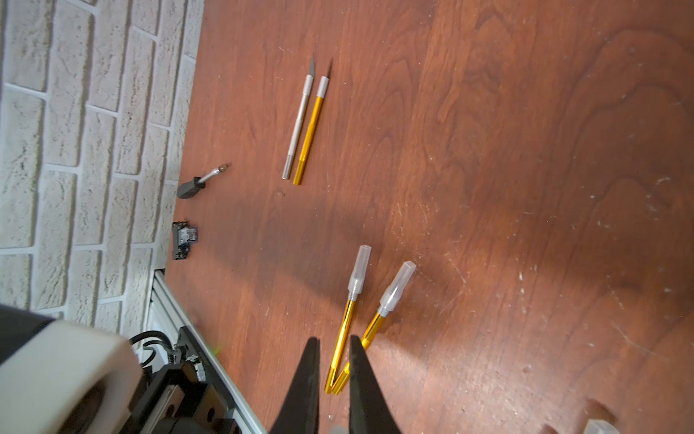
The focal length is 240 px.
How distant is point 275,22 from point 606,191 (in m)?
0.382

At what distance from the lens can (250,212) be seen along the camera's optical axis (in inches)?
13.61

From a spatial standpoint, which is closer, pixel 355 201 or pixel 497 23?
pixel 497 23

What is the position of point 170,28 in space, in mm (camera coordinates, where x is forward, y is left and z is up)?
(517, 349, 366)

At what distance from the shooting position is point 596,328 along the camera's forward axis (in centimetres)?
12.8

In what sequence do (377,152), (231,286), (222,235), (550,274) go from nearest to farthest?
(550,274) → (377,152) → (231,286) → (222,235)

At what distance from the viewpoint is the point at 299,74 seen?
11.49 inches

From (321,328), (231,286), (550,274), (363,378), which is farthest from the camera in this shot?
(231,286)

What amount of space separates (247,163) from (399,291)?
274 mm

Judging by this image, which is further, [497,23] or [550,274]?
[497,23]

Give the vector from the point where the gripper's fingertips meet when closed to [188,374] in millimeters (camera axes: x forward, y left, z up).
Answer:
(60, 93, -45)

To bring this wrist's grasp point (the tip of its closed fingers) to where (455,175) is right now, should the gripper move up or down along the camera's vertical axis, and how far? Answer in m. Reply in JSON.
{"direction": "up", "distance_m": 0.076}

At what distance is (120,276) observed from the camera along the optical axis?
553mm

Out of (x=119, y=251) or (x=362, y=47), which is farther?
(x=119, y=251)

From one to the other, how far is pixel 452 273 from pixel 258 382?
280mm

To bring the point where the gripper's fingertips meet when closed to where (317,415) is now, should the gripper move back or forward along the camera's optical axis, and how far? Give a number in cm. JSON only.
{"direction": "back", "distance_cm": 1.9}

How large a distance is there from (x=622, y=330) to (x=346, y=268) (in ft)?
0.571

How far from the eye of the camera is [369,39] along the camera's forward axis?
0.756 feet

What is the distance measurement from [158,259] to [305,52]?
577 mm

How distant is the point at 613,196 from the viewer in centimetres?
12.7

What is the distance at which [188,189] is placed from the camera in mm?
461

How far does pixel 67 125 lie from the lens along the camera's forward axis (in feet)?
1.451

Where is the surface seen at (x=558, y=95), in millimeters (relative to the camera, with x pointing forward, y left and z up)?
(143, -131, 64)

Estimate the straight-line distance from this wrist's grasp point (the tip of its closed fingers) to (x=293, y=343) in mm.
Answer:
204

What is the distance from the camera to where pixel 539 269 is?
5.67 inches

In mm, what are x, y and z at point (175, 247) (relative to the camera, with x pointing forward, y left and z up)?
(477, 312, -62)

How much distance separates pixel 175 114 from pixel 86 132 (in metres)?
0.158
